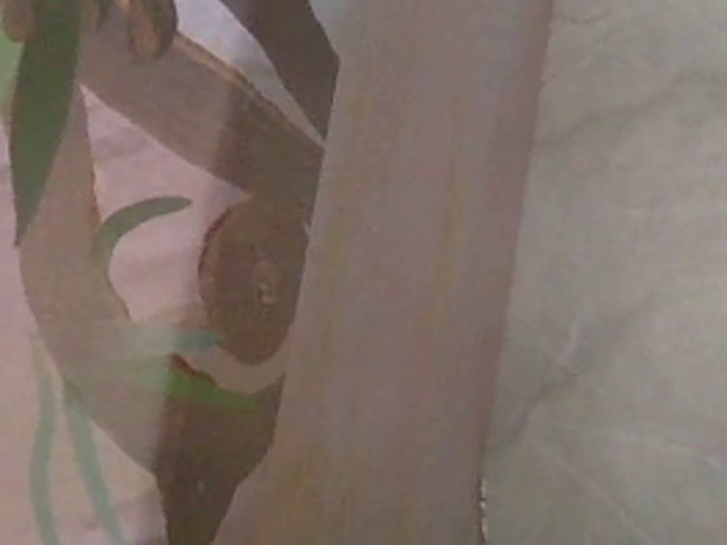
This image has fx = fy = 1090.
Input: The point at column 472, row 251: more than 0.064 m from the lens or not? True or false?
Output: true
Input: Which is nearer in depth, the point at column 618, row 532 or the point at column 106, row 455? Use a full sentence.
Output: Between the point at column 618, row 532 and the point at column 106, row 455, the one closer to the camera is the point at column 106, row 455.
Input: For my depth test, please say which of the point at column 422, row 56 and the point at column 687, row 92 is the farther object. Use a full sentence.
Output: Between the point at column 422, row 56 and the point at column 687, row 92, the object deeper in the scene is the point at column 687, row 92.
Input: Which would the camera see as farther away: the point at column 452, row 386 or the point at column 304, row 161? Use a full sentence.
Output: Of the two, the point at column 452, row 386 and the point at column 304, row 161, the farther is the point at column 452, row 386.
Input: how far is the point at column 472, row 251 from the point at column 687, row 92 in real life
Use a full sentence.
Output: In the real scene, the point at column 687, row 92 and the point at column 472, row 251 are separated by 0.041 m, point to point.
Input: distance between the point at column 304, row 161 and the point at column 422, row 56? Use a full sentence.
Output: The 3D distance between the point at column 304, row 161 and the point at column 422, row 56 comes to 0.029 m.
Input: In the actual world, the point at column 106, row 455 is how far from the point at column 618, row 532? Use a full sentence.
Output: A string stretched from the point at column 106, row 455 to the point at column 618, row 532 would measure 0.090 m.
